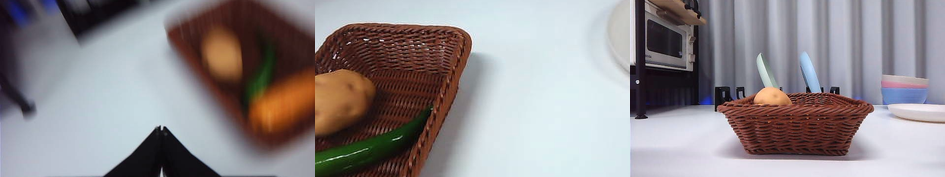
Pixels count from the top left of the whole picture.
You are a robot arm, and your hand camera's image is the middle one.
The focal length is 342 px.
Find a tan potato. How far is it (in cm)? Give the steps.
Pixel: (332, 102)
Endpoints: (322, 74), (343, 128)
Span in the image = √((343 - 322)² + (128 - 74)²) = 58 px
True span ≈ 6.1 cm
Depth = focal length × true span / span in the image = 342 × 6.1 / 58 = 36.0 cm
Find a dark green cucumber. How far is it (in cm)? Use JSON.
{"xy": [357, 153], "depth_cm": 34.2}
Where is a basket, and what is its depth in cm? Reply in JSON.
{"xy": [444, 96], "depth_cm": 34.8}
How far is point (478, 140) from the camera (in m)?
0.387
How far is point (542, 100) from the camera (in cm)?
40.9
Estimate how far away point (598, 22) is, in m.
0.481
